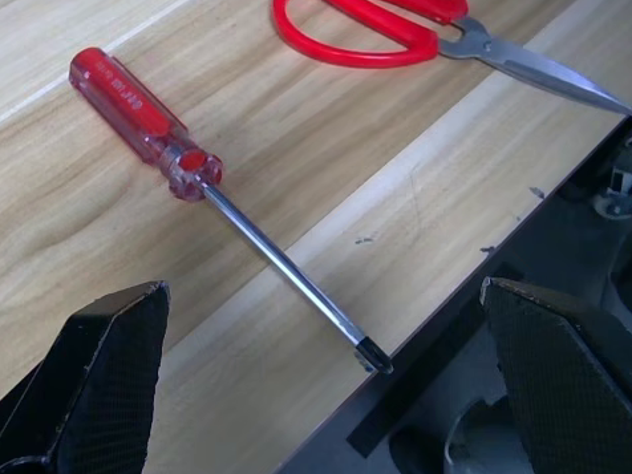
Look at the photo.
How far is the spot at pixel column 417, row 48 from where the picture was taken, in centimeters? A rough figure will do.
Maybe 24 cm.
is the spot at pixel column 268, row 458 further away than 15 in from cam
No
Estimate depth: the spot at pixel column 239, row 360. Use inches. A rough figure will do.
Approximately 7 in.
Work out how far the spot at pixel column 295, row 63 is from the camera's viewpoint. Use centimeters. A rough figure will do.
24 cm from the camera.
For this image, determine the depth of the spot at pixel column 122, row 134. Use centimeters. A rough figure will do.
Its depth is about 21 cm.
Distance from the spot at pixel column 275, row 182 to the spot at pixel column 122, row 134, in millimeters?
Looks like 66 mm.
